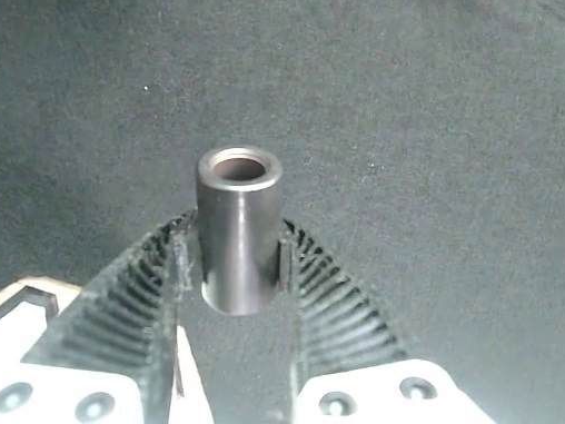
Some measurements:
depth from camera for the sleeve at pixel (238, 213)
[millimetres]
The camera is 111mm from the sleeve at pixel (238, 213).
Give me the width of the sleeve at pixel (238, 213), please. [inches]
Probably around 0.8in.
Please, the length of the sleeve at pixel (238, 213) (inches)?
That's around 1.6in.
